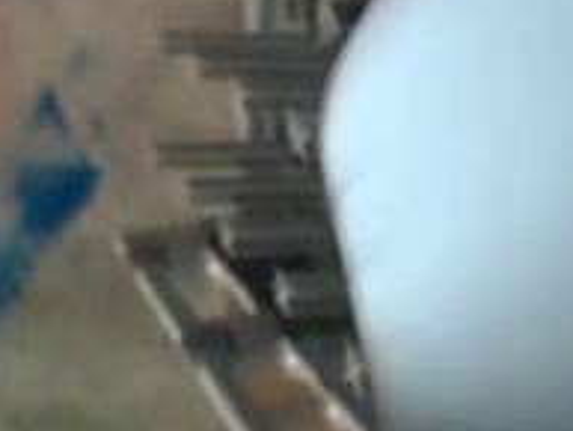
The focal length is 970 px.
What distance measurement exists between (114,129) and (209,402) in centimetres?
21.9

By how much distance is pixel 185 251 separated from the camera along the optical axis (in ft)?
1.532

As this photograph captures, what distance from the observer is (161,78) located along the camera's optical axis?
0.592m

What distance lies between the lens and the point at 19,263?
0.604 m

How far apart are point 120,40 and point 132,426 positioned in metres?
0.273

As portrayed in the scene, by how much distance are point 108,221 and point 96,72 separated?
0.096m

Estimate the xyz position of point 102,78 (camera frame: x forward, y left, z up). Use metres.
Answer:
(0.579, 0.109, 0.082)

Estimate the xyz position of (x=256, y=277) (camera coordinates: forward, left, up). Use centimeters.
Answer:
(43.4, 1.3, -2.8)

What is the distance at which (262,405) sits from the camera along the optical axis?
0.350m

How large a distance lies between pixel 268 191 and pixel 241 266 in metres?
0.038

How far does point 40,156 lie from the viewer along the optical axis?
0.583 m

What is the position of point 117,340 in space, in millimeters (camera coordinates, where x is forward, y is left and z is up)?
(651, 112, -83)

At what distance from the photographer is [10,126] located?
0.570 metres

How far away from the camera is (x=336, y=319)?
0.394m

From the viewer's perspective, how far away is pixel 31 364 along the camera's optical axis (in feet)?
2.081

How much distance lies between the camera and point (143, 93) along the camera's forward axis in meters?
0.592
